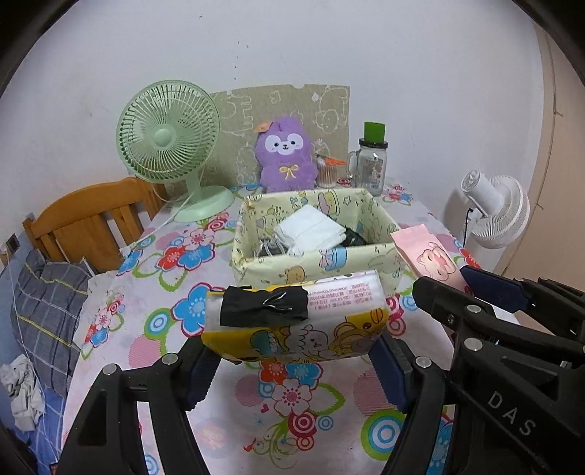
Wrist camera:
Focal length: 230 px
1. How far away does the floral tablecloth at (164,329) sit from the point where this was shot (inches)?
10.3 inches
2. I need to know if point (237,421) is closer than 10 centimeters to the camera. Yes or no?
No
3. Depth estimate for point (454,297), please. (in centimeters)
8.6 centimeters
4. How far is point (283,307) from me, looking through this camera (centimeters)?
8.0 centimeters
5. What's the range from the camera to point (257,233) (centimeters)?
35.7 centimeters
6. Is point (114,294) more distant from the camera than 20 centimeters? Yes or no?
Yes
